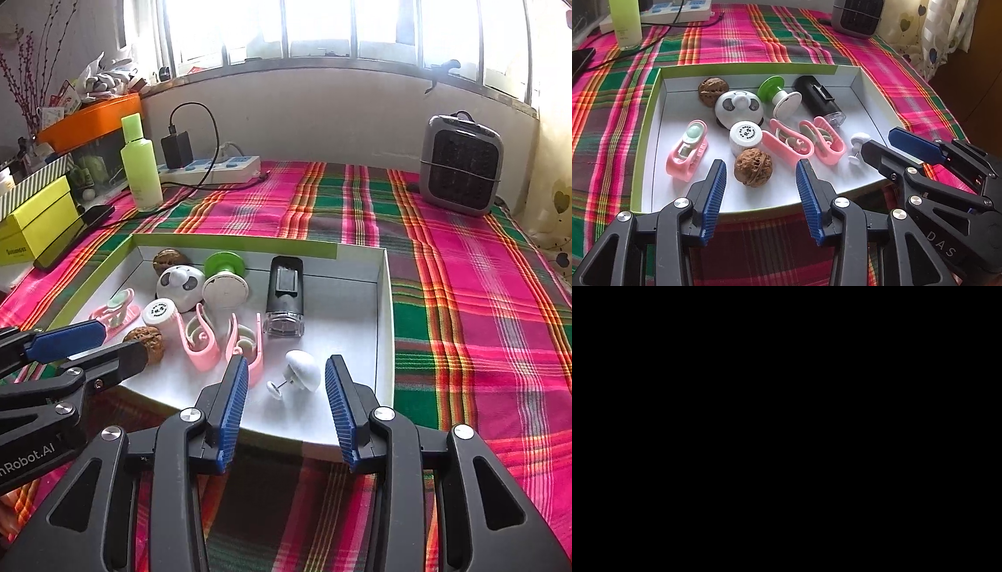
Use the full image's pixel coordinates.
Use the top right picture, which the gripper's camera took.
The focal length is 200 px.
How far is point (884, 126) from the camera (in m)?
0.19
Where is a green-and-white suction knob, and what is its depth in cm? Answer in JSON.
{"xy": [781, 96], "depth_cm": 18.1}
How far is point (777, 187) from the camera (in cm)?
15.1
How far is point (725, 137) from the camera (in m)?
0.18
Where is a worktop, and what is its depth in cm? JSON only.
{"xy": [761, 39], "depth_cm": 31.4}
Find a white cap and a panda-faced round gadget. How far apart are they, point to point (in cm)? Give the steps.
White cap: at (745, 137), depth ~ 15.7 cm
Panda-faced round gadget: at (739, 106), depth ~ 17.6 cm
Gap in the image plane ~ 2.7 cm
Depth gap = 17.6 - 15.7 = 1.9 cm
Total distance = sqrt(gap in the image plane**2 + depth gap**2) = sqrt(2.7**2 + 1.9**2) = 3.3 cm
